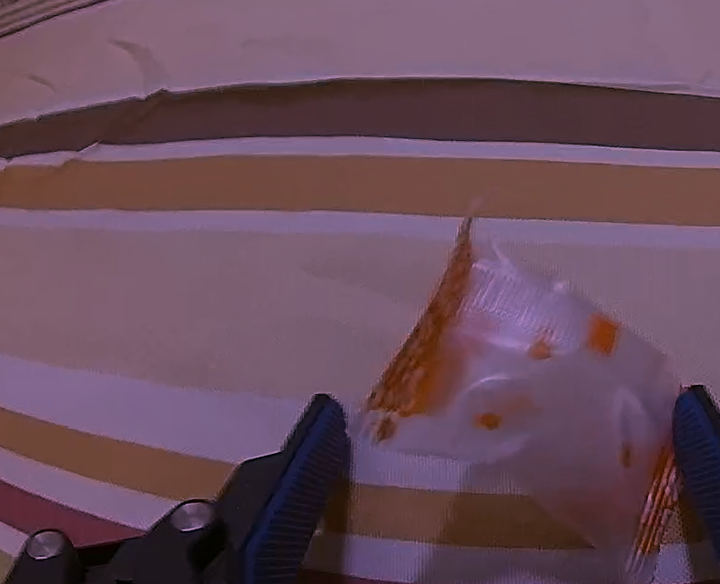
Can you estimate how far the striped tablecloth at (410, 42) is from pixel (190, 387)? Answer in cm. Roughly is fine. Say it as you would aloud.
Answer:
Fifteen centimetres.
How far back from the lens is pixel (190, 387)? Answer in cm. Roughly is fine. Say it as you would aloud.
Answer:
Fourteen centimetres.
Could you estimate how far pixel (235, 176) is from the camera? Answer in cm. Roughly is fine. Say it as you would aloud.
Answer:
Eighteen centimetres.
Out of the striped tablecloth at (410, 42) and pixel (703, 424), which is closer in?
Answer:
Pixel (703, 424).
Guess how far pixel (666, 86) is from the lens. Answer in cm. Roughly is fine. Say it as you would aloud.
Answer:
Seventeen centimetres.
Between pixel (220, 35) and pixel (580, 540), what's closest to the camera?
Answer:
Pixel (580, 540).
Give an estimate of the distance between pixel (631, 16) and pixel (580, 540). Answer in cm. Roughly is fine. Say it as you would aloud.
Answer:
Twenty-one centimetres.
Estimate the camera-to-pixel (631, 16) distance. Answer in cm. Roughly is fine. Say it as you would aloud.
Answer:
Twenty centimetres.
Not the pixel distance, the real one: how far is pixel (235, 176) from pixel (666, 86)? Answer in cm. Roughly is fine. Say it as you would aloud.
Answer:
Sixteen centimetres.
